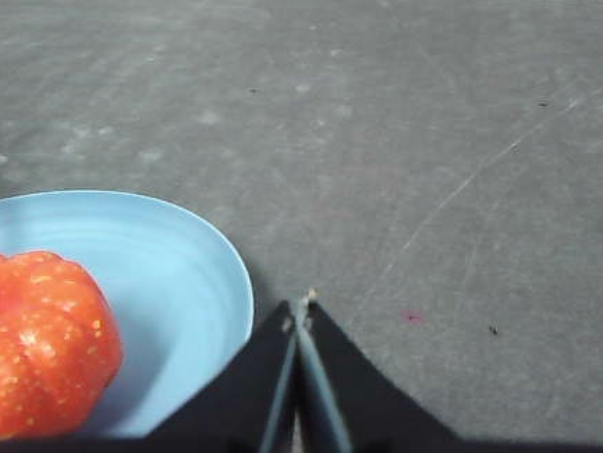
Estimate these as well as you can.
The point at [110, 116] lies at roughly 47.2 cm from the camera.
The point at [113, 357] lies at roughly 24.4 cm from the camera.
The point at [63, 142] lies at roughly 43.8 cm from the camera.
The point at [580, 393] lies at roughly 26.2 cm from the camera.
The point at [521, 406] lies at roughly 25.9 cm from the camera.
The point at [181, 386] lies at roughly 26.6 cm from the camera.
